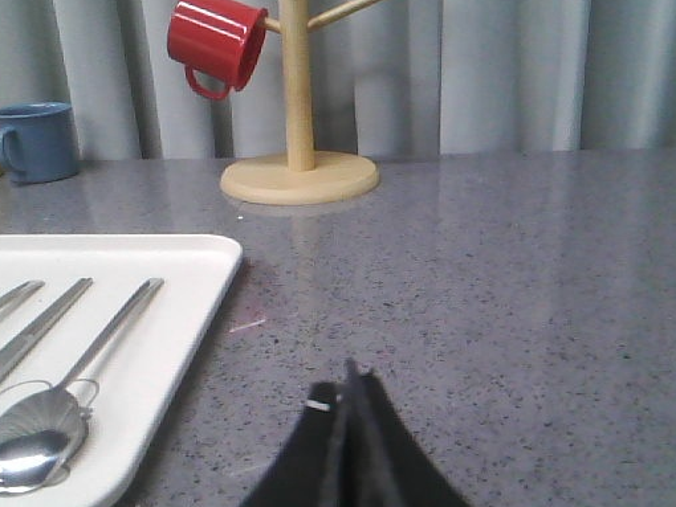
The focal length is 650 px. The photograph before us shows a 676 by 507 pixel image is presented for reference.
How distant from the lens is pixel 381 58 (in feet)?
2.153

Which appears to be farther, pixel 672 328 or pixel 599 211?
pixel 599 211

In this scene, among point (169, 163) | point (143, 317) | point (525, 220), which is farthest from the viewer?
point (169, 163)

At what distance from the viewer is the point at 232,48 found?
53.7 cm

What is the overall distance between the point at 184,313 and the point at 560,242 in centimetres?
25.8

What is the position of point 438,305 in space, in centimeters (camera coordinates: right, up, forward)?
(5.7, -3.0, 37.4)

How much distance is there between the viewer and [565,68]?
65.2cm

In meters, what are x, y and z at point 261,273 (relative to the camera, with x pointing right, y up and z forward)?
(-0.050, -0.013, 0.423)

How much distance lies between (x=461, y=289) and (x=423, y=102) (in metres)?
0.342

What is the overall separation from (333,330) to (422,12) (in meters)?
0.416

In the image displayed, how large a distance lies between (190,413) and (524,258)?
0.245 m

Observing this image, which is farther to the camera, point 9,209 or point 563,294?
point 9,209

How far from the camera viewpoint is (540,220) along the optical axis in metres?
0.498

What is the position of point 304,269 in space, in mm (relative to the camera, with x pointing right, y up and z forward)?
(-22, -10, 426)

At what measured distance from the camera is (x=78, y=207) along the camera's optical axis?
561 millimetres

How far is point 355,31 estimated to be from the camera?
64.8 centimetres

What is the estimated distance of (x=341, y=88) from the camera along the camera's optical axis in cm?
68.3

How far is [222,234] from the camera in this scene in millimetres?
490

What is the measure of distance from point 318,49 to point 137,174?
0.223 metres

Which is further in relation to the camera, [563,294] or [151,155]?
[151,155]

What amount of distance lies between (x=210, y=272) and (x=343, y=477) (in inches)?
13.58

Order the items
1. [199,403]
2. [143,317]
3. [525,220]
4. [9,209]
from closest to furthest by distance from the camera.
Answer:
1. [199,403]
2. [143,317]
3. [525,220]
4. [9,209]

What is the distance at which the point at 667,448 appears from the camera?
0.840 feet
